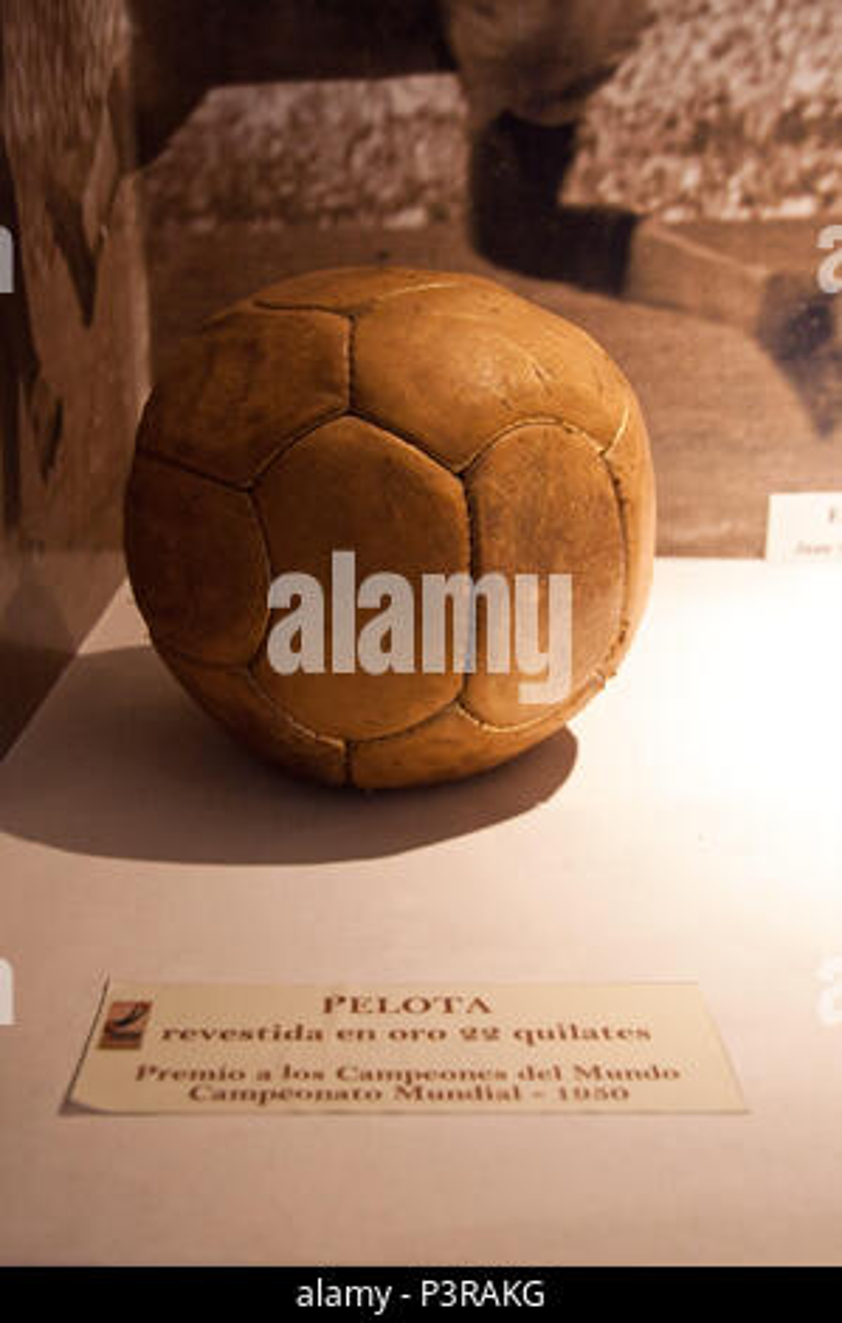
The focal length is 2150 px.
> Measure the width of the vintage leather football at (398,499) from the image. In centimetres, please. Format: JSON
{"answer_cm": 21.0}
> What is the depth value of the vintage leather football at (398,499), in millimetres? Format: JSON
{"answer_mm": 823}
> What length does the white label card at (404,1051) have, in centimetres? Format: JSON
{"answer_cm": 21.9}
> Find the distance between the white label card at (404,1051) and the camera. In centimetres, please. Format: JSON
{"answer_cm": 74.6}
